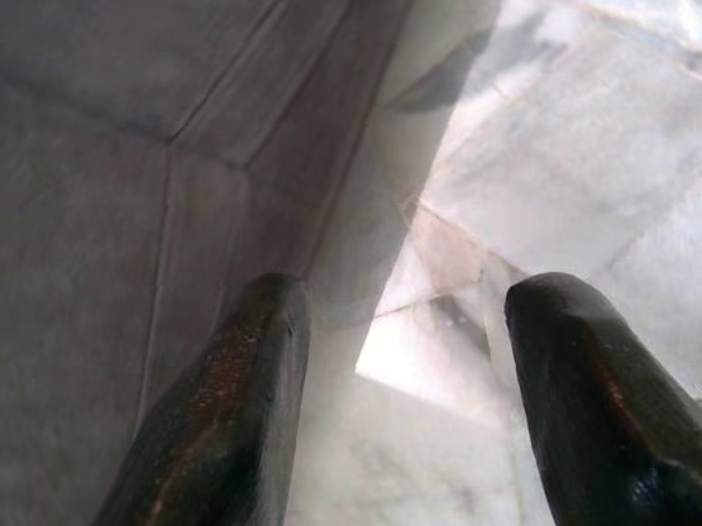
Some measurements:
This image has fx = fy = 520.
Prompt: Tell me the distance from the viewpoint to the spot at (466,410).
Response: 25.5 in.

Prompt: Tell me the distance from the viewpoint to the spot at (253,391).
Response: 2.6 in.

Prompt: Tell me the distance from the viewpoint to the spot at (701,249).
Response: 23.5 in.

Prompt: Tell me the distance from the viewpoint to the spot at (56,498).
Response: 12.8 in.

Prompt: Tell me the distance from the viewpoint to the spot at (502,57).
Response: 26.9 in.

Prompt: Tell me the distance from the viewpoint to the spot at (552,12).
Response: 26.6 in.

